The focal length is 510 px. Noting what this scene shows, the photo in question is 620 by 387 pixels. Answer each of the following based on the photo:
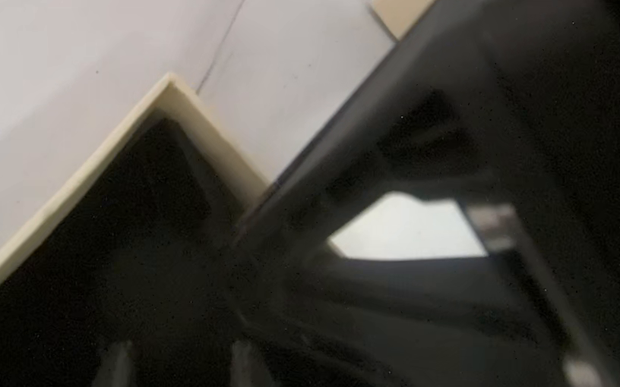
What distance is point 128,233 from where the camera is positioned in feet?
0.410

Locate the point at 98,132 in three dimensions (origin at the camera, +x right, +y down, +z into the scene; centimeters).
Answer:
(-5.6, -1.5, 12.9)

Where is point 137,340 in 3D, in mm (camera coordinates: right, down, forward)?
(-41, 32, 123)

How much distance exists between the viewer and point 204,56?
14.6 centimetres

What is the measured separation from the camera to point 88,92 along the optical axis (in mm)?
129

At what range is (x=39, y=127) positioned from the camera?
0.399 ft

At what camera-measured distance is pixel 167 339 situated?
126 mm

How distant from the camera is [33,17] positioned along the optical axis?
12.5 centimetres

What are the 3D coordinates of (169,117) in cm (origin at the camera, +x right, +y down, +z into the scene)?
(-3.9, -1.9, 13.7)

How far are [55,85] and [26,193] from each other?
2.8 cm

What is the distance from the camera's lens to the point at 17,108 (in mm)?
120

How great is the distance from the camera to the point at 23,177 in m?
0.118

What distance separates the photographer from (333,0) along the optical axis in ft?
0.562

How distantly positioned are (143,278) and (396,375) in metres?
0.062

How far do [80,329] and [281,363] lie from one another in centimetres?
4.9
